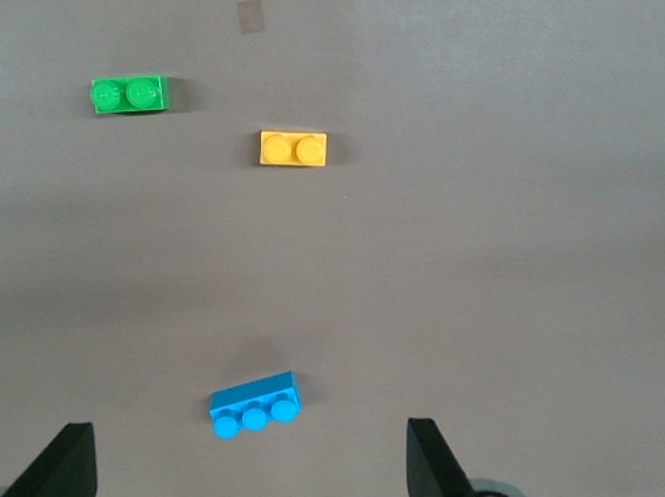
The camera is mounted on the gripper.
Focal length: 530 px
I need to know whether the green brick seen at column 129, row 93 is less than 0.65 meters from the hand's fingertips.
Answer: yes
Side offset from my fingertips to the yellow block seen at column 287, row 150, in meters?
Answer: right: 0.010 meters
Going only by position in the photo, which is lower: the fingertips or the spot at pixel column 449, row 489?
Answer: the spot at pixel column 449, row 489
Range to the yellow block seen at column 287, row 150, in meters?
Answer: 0.493 meters
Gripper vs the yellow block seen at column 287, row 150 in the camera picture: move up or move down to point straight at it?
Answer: up
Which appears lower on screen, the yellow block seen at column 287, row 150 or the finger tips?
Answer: the finger tips
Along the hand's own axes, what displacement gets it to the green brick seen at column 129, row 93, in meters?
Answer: left: 0.132 meters, up: 0.159 meters, forward: 0.323 meters
